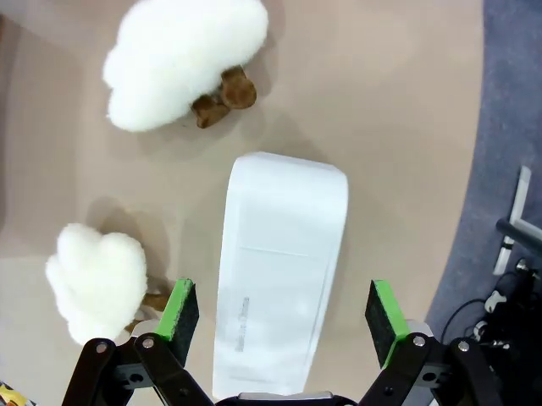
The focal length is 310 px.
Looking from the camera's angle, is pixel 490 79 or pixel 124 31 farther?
pixel 490 79

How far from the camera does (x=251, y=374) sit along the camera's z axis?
13.6cm

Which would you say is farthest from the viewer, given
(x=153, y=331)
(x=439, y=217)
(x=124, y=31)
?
(x=439, y=217)

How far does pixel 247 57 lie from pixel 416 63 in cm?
10.6

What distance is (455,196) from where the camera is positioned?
0.597 ft

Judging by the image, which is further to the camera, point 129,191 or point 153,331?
point 129,191

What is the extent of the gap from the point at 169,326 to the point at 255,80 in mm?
141

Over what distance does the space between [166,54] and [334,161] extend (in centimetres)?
11.3

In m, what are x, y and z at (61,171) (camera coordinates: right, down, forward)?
(-0.157, -0.028, 0.191)

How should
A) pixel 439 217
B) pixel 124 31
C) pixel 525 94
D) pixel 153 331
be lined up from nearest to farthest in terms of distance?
1. pixel 153 331
2. pixel 124 31
3. pixel 439 217
4. pixel 525 94

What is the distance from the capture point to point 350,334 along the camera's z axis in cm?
20.9

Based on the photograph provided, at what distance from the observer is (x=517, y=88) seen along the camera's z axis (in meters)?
0.888

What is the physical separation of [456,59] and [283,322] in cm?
19.2

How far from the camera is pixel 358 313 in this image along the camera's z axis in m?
0.205

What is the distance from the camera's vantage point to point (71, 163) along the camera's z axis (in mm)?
189

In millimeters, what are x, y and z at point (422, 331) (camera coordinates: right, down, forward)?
(56, 45, 98)

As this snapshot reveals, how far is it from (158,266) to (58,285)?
7.8cm

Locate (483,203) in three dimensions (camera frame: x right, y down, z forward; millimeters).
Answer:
(843, -22, 1018)

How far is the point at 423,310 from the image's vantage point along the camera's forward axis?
8.01 inches

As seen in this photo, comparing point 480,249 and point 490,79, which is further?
point 480,249

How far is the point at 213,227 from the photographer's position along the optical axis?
195mm

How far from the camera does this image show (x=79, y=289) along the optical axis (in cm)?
17.1

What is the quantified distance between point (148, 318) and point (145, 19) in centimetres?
20.2
